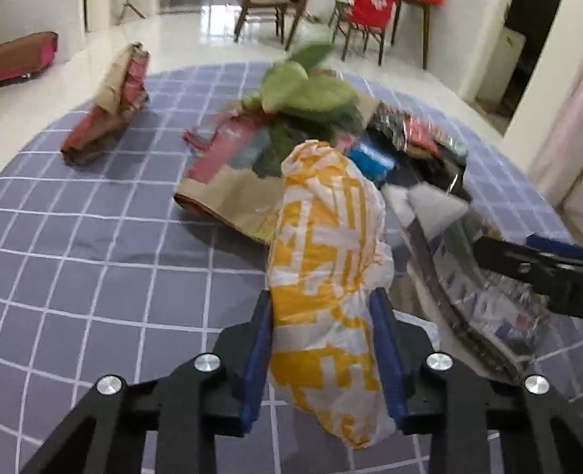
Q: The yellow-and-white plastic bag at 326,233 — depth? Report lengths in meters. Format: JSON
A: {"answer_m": 0.13}
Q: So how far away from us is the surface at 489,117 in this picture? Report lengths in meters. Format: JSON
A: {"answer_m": 2.25}
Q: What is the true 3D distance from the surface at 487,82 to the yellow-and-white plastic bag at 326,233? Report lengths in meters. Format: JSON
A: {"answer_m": 3.08}
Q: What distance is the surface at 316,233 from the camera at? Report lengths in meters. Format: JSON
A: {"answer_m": 0.13}
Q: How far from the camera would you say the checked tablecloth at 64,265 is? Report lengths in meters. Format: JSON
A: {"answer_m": 0.18}
